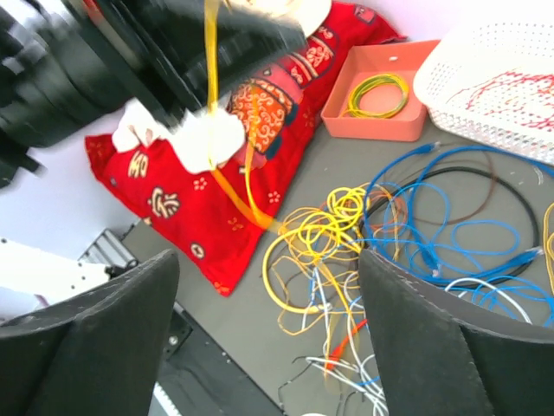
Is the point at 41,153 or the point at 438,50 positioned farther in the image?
the point at 41,153

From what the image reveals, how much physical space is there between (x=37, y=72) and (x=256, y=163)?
0.447 m

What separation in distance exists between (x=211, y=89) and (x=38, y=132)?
125 mm

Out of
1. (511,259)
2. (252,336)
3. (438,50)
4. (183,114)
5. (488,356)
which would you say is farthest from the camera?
(438,50)

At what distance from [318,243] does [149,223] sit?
13.95 inches

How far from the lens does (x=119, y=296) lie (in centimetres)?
9.1

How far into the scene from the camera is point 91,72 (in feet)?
0.665

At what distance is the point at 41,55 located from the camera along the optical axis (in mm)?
208

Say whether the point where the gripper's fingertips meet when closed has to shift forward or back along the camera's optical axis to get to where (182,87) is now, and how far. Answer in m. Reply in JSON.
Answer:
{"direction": "forward", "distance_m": 0.061}

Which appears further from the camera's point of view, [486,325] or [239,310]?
[239,310]

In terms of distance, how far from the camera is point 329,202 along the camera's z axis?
62.1 centimetres

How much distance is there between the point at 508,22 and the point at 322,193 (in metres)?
0.439

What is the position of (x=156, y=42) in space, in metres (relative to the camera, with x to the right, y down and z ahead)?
(-0.070, -0.097, 0.194)

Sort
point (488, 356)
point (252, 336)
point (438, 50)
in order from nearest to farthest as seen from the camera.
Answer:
point (488, 356), point (252, 336), point (438, 50)

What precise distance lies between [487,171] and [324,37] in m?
0.394

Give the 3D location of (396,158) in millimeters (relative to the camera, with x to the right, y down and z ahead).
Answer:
(218, -96, 620)

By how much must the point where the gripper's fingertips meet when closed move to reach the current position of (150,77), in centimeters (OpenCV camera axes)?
(-7.4, -10.2, 5.7)

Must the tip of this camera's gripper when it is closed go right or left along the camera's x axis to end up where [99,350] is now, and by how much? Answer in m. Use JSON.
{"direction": "left", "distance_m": 0.039}

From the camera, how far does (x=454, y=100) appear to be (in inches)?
24.67

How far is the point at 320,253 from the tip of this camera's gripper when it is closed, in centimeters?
44.2

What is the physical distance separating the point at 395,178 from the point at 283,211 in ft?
0.700

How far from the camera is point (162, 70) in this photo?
201 mm

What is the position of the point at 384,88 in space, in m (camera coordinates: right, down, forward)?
(0.228, -0.257, 0.713)

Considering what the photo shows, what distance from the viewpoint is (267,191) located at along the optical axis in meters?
0.649

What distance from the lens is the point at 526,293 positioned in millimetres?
435

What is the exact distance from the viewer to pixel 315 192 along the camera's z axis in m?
0.652

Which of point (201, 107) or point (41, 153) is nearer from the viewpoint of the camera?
point (201, 107)
